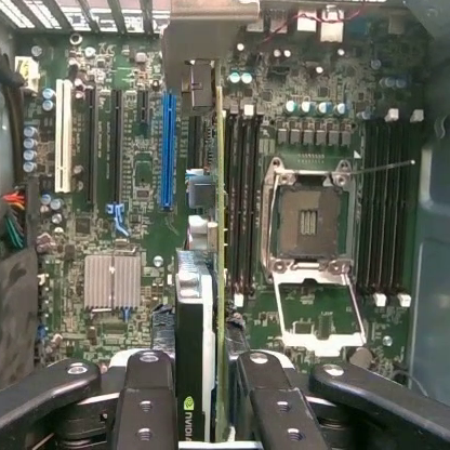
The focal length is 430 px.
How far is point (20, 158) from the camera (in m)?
0.33
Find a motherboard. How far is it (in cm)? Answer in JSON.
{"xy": [323, 115], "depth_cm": 34.1}
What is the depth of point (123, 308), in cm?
34.5
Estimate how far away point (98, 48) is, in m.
0.34
